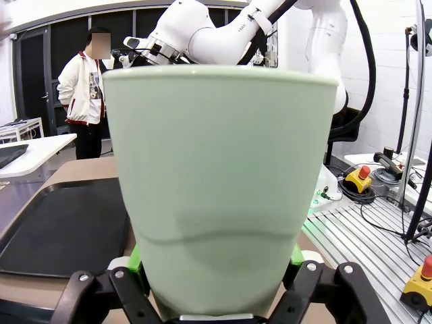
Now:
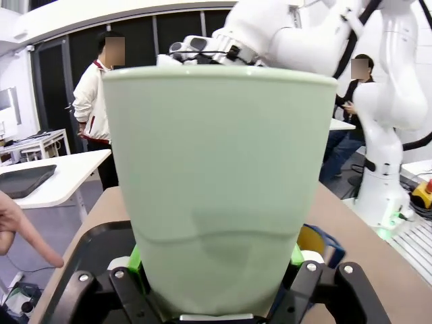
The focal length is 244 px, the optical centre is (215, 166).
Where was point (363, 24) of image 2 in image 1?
[272, 22]
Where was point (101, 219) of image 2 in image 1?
[57, 182]
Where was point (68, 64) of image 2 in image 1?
[48, 53]
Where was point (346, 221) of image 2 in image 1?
hidden
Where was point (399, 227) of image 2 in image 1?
[324, 207]
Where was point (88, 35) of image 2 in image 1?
[69, 26]
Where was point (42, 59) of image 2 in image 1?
[24, 48]
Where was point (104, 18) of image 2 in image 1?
[86, 10]
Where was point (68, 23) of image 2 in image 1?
[51, 14]
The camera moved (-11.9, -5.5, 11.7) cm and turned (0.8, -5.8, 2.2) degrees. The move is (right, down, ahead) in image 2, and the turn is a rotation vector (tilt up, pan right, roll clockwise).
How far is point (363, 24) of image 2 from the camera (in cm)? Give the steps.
In image 1: (272, 22)
Lens distortion: too large to triangulate
Estimated depth ≈ 34.9 cm
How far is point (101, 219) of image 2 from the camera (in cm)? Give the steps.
In image 1: (57, 182)
Lens distortion: too large to triangulate
Estimated depth ≈ 51.8 cm
